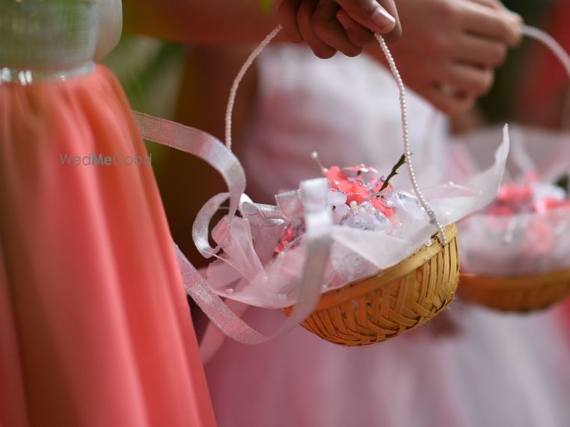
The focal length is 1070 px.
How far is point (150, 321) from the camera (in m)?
0.742
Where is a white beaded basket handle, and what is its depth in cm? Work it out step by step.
Pixel: (403, 119)
Opposite edges: (247, 57), (445, 232)
Size in the image = √((445 − 247)² + (232 − 57)²) = 264 px
Real size ≈ 19.1 cm
Depth = focal length × real size ÷ size in the image = 1070 × 19.1 ÷ 264 = 77.4 cm
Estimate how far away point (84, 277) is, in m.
0.708
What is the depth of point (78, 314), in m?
0.706
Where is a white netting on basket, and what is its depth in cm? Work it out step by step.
Pixel: (356, 223)
Opposite edges: (206, 272), (504, 164)
Size in the image = √((504 − 206)² + (272 − 164)²) = 317 px
Real size ≈ 22.6 cm
Depth = focal length × real size ÷ size in the image = 1070 × 22.6 ÷ 317 = 76.3 cm
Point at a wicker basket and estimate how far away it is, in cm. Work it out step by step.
Pixel: (390, 298)
Opposite edges: (317, 333), (458, 263)
Size in the image = √((458 − 317)² + (333 − 263)²) = 157 px
Real size ≈ 11.1 cm
Depth = focal length × real size ÷ size in the image = 1070 × 11.1 ÷ 157 = 75.6 cm
